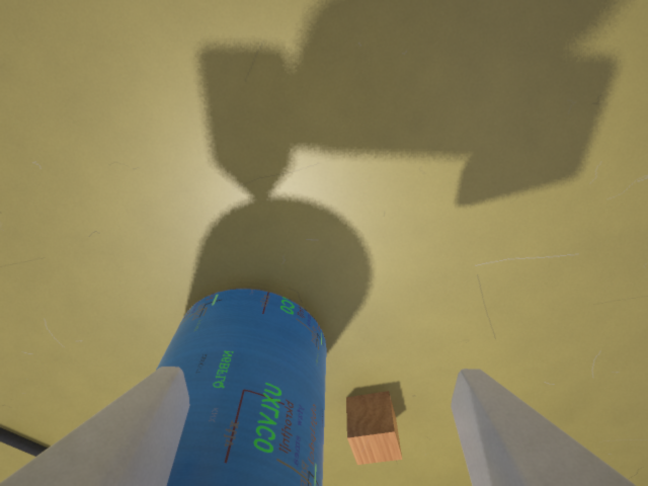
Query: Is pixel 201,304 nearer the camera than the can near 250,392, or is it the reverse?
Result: the can near 250,392
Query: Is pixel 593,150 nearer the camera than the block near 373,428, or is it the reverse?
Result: pixel 593,150
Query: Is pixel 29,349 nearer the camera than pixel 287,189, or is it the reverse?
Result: pixel 287,189
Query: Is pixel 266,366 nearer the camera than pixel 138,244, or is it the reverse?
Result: pixel 266,366
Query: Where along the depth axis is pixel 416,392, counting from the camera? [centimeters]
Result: about 21.0 cm
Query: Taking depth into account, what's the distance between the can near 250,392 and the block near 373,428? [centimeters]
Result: about 9.6 cm
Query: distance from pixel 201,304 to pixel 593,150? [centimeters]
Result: about 17.0 cm
